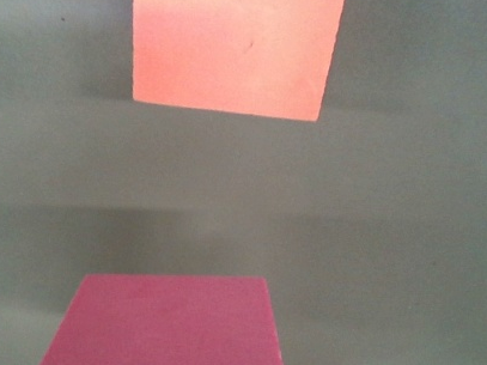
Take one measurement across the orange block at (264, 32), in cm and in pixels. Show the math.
Real span ≈ 5.9 cm
Opposite edges: (133, 30), (336, 34)
Span in pixels = √((336 - 133)² + (34 - 30)²) = 203 px
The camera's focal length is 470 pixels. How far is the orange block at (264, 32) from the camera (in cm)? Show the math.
Distance = focal length · real span / span in pixels = 470 · 5.9 / 203 = 13.7 cm
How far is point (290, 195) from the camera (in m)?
0.229
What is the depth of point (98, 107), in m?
0.214
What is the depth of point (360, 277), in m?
0.253
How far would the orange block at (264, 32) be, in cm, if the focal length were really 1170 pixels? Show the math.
Distance = focal length · real span / span in pixels = 1170 · 5.9 / 203 = 34.0 cm
